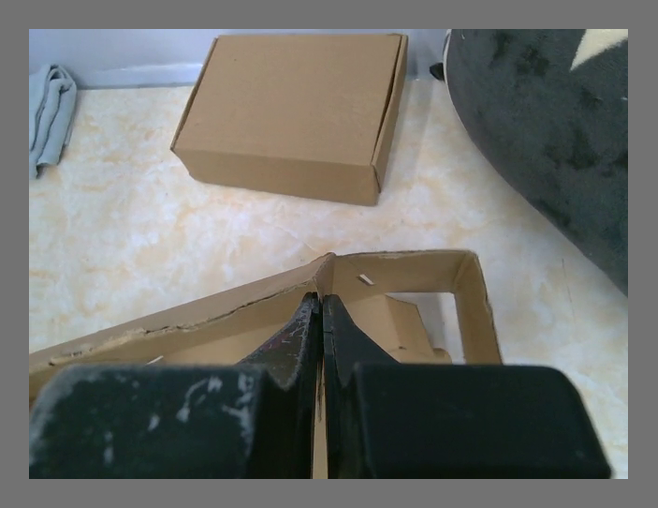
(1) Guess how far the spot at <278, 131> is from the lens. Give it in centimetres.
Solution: 42.5
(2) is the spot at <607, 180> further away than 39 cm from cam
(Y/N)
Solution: N
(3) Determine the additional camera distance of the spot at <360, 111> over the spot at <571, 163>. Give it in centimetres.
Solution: 15.8
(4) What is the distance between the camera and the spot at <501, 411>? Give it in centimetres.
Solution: 3.1
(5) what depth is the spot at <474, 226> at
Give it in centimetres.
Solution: 40.3
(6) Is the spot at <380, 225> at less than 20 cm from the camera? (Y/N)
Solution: N
